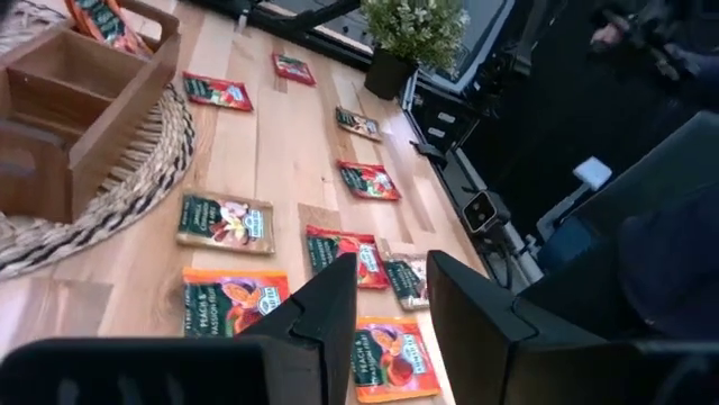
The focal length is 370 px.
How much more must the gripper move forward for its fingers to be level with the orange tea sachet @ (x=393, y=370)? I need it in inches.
4.7 in
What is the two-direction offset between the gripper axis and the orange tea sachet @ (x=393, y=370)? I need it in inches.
right by 0.5 in; down by 6.1 in
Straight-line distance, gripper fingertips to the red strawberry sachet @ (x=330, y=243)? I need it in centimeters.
23.6 cm
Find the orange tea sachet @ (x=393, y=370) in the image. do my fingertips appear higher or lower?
higher
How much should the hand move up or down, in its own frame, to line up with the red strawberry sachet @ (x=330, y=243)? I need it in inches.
down by 3.7 in
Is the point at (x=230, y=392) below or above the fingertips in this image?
below
